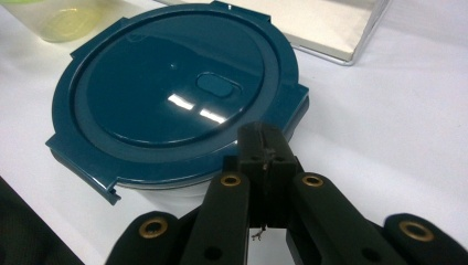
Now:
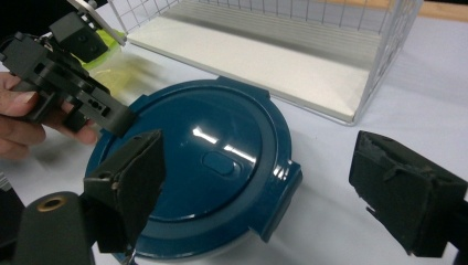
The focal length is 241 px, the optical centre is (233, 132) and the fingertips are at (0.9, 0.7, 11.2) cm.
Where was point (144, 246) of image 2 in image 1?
[129, 172]
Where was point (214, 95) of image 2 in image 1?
[208, 19]
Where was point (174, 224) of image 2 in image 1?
[163, 149]
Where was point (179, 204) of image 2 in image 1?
[170, 128]
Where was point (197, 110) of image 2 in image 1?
[187, 33]
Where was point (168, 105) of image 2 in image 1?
[154, 28]
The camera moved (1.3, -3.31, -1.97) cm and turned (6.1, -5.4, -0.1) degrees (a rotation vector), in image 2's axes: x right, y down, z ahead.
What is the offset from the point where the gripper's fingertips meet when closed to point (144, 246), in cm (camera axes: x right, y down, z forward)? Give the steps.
Match in image 1: (129, 172)
Lens distortion: small
With the camera's turn undone = (129, 172) rotated by (-6.1, 5.4, 0.1) degrees = (153, 197)
Shift in y = 197 − 246 = -49 px
Pixels from centre = 197 − 132 = 65 px
Depth = (focal length × move down − pixels from centre × move ahead) ÷ shift = (241 × (-3.31) − 65 × (-1.97)) ÷ (-49) = (-797.71 − (-128.05)) ÷ (-49) = -669.66 ÷ (-49) = 13.7 cm
Right of the camera = (x − centre x) × depth ÷ focal length = (144 − 233) × 13.7 ÷ 241 = -5.1 cm
Down from the camera = (y − centre y) × depth ÷ focal length = (246 − 132) × 13.7 ÷ 241 = 6.5 cm
From the fingertips = (right, down, depth) − fingertips = (-5.1, 6.5, 13.7) − (0.9, 0.7, 11.2) = (-6.0, 5.8, 2.5) cm
Would the fingertips close on that exact spot? no
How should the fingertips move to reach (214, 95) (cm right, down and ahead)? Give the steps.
Match in image 1: (208, 19)
Lens distortion: small
With the camera's turn undone = (208, 19) rotated by (-6.1, 5.4, 0.1) degrees = (232, 49)
Shift in y = 49 − 95 = -46 px
Pixels from centre = 49 − 132 = -83 px
Depth = (focal length × move down − pixels from centre × move ahead) ÷ shift = (241 × (-3.31) − (-83) × (-1.97)) ÷ (-46) = (-797.71 − 163.51) ÷ (-46) = -961.22 ÷ (-46) = 20.9 cm
Right of the camera = (x − centre x) × depth ÷ focal length = (214 − 233) × 20.9 ÷ 241 = -1.6 cm
Down from the camera = (y − centre y) × depth ÷ focal length = (95 − 132) × 20.9 ÷ 241 = -3.2 cm
From the fingertips = (right, down, depth) − fingertips = (-1.6, -3.2, 20.9) − (0.9, 0.7, 11.2) = (-2.5, -3.9, 9.7) cm
Would the fingertips close on that exact spot? no
